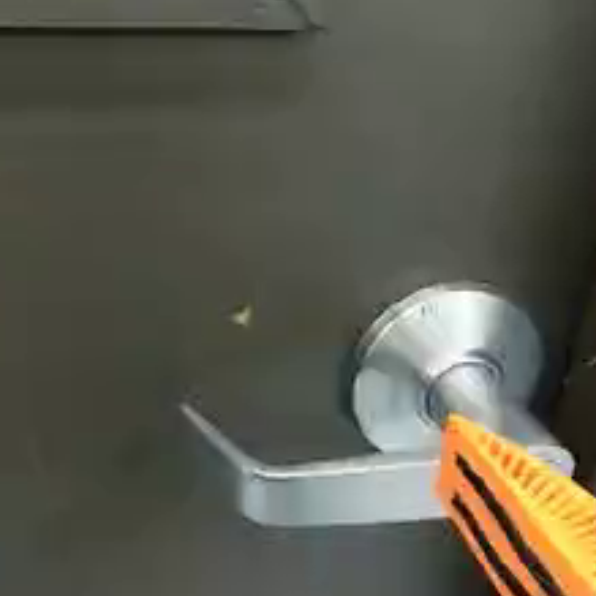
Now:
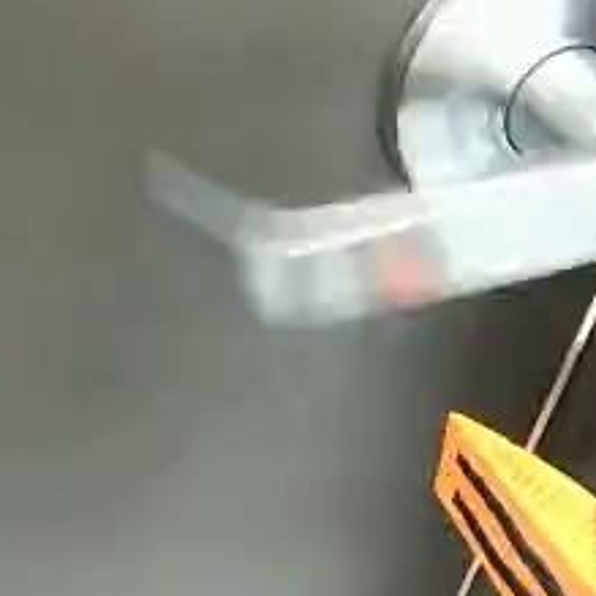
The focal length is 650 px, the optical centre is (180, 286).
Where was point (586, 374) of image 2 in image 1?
hidden
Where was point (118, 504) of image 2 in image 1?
out of view
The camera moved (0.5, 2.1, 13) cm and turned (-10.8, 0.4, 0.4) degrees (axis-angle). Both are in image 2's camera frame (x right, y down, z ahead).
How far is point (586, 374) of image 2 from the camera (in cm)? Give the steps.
Match in image 1: hidden, so can't triangulate
Estimated depth ≈ 21.9 cm
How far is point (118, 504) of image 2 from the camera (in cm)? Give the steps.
Match in image 1: out of view, so can't triangulate
Estimated depth ≈ 21.8 cm
